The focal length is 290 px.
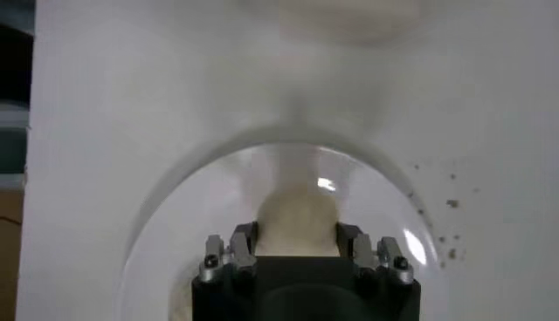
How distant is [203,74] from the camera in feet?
1.025

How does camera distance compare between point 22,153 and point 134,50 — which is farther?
point 22,153

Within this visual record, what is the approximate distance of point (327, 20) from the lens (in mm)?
330

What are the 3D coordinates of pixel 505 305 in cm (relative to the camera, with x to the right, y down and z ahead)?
(26.6, 17.2, 33.9)

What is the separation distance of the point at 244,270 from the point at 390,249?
0.087m

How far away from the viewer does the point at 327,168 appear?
1.018ft

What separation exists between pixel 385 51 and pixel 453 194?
188mm

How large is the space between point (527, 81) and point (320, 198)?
0.992 ft

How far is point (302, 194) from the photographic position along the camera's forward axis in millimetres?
311

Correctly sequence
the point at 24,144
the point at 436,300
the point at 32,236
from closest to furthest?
the point at 32,236
the point at 436,300
the point at 24,144

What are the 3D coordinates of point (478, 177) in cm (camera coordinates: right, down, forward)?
(23.6, 1.9, 34.3)

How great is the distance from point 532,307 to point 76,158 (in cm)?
54.7

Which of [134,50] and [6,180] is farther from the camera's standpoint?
[6,180]

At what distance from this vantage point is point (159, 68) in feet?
1.010

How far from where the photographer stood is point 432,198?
33.6cm

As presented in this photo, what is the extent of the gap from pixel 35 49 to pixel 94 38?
59 millimetres

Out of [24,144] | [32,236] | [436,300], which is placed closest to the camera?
[32,236]

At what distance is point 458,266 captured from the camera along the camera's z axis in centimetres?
33.5

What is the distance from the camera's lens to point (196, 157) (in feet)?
1.010

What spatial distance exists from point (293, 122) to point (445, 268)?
0.247 metres

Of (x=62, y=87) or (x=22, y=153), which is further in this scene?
(x=22, y=153)

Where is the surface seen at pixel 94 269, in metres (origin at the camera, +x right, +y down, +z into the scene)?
(-0.193, 0.111, 0.291)

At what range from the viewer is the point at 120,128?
0.987 feet
